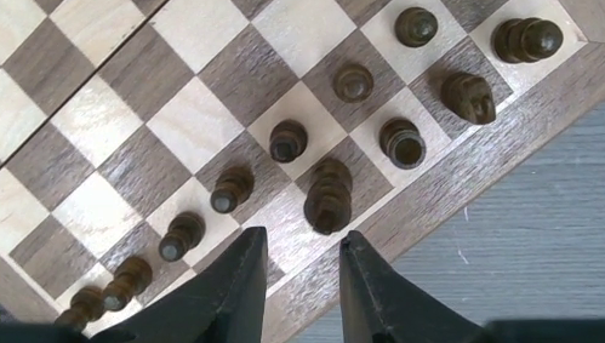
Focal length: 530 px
<question>Not the pixel distance, the real one: how far is the pawns seen at (x=230, y=187) from the spot at pixel (x=268, y=52)? Answer in a sentence.</question>
<answer>The distance separating the pawns seen at (x=230, y=187) and the spot at pixel (x=268, y=52) is roughly 5.6 cm.</answer>
<question>Is the pawns seen at (x=230, y=187) or is the spot at pixel (x=485, y=87) the farther one from the camera? Answer in a sentence.</question>
<answer>Of the pawns seen at (x=230, y=187) and the spot at pixel (x=485, y=87), the one with the larger depth is the pawns seen at (x=230, y=187).</answer>
<question>the depth at the spot at pixel (x=524, y=108)? Answer in a sentence.</question>
<answer>The estimated depth of the spot at pixel (x=524, y=108) from the camera is 20.9 cm.</answer>
<question>Quick check: how far is the spot at pixel (x=524, y=108) from the spot at pixel (x=477, y=142)? Answer in a sentence.</question>
<answer>A straight line from the spot at pixel (x=524, y=108) to the spot at pixel (x=477, y=142) would be 2.3 cm long.</answer>
<question>Please verify whether the lens is less than 50 cm from the spot at pixel (x=268, y=52).</question>
<answer>Yes.</answer>
<question>For this image, determine the depth of the spot at pixel (x=147, y=216). Answer in a sentence.</question>
<answer>The distance from the camera to the spot at pixel (x=147, y=216) comes out to 23.0 cm.</answer>
<question>Guess how far the spot at pixel (x=261, y=121) is from the lens. Answer in a sentence.</question>
<answer>Looking through the camera, the spot at pixel (x=261, y=121) is about 21.7 cm away.</answer>
<question>Looking at this photo, what's the depth of the spot at pixel (x=518, y=13)? Answer in a sentence.</question>
<answer>From where the picture was taken, the spot at pixel (x=518, y=13) is about 20.1 cm away.</answer>
